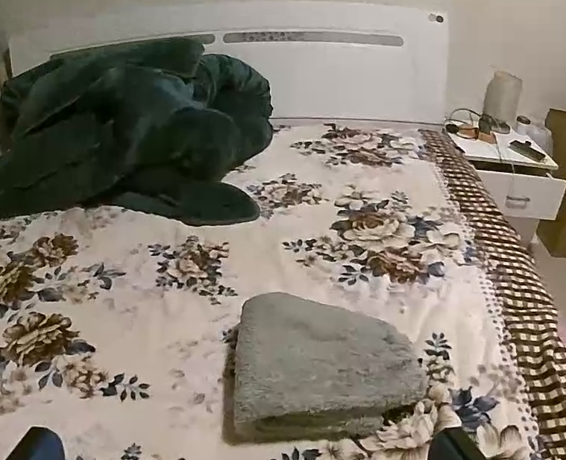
1. What distance is point column 309, row 259 from the camera at (cm)?
102cm
2. Please tell me the depth of the nightstand as seen from the camera. (Unit: cm)
157cm
3. Report the depth value at the dark green blanket at pixel column 121, row 135. (Unit: cm)
111cm
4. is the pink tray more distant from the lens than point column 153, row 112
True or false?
Not in frame
